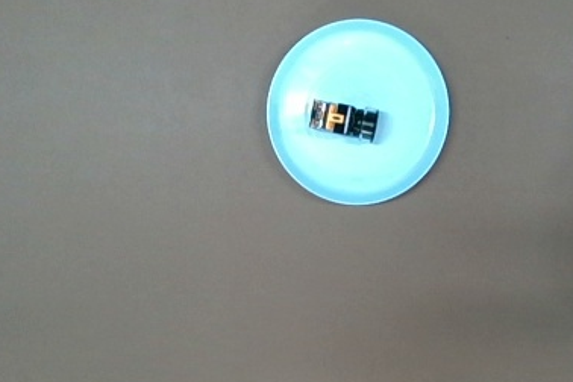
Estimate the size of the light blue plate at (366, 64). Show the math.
Real size: about 18.5 cm
Edges: (358, 20), (358, 203)
Size in pixels = 203 - 20 = 183 px
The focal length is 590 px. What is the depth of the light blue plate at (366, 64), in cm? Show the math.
Distance from the camera = focal length * real size / size in pixels = 590 * 18.5 / 183 = 59.6 cm
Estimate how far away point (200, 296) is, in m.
0.65
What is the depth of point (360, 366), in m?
0.66
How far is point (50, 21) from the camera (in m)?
0.61
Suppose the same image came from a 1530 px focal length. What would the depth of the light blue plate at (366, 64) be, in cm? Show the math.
Distance from the camera = focal length * real size / size in pixels = 1530 * 18.5 / 183 = 154.7 cm
